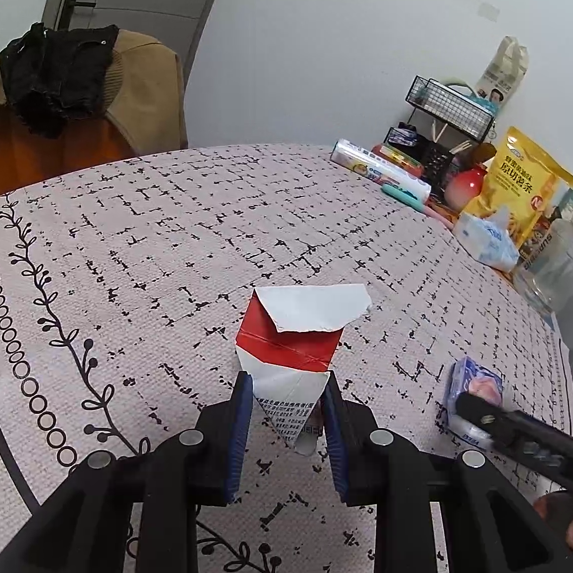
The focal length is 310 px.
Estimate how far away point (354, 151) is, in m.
0.51
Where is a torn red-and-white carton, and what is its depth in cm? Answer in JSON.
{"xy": [291, 328], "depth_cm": 13.2}
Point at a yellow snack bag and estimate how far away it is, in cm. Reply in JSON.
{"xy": [523, 179], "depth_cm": 50.8}
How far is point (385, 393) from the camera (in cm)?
20.1
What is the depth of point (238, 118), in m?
1.27
